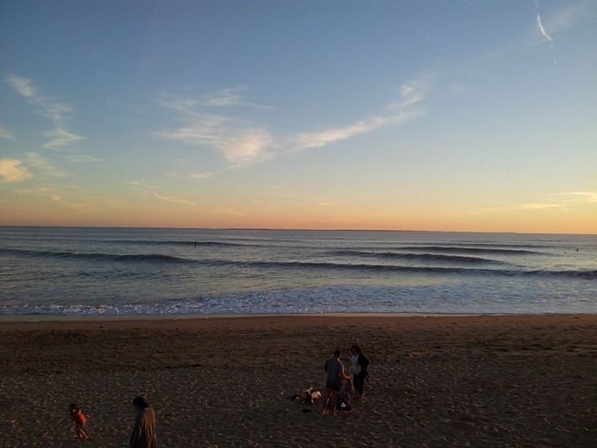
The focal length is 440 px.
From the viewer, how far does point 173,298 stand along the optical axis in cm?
2414

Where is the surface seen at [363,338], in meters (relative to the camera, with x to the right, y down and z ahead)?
(2.21, 3.89, 14.97)

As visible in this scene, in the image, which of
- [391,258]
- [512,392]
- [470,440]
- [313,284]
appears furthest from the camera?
[391,258]

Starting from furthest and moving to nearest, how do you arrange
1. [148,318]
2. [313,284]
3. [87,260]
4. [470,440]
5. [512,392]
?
[87,260]
[313,284]
[148,318]
[512,392]
[470,440]

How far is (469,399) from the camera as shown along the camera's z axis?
9.36 meters

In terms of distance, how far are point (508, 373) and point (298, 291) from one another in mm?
16872

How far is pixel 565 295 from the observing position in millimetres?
27266

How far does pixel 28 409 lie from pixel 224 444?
437 centimetres

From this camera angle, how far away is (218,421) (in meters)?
8.27

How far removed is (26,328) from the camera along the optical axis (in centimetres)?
1647

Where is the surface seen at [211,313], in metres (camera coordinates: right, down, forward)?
(-4.02, 4.13, 20.47)

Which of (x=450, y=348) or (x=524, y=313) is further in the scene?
(x=524, y=313)

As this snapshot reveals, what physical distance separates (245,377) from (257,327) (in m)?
6.16

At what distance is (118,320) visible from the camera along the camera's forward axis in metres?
18.5

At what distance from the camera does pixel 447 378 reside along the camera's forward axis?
35.2 ft

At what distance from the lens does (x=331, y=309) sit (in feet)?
71.3

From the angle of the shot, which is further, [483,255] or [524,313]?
[483,255]

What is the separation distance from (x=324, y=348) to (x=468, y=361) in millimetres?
4203

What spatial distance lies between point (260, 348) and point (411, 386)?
5248 millimetres

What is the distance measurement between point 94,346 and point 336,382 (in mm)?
9102

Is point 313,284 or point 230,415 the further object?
point 313,284

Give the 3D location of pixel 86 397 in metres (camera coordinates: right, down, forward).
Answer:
(-4.56, 3.74, 9.50)

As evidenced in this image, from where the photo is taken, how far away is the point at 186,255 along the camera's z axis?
55.7 metres
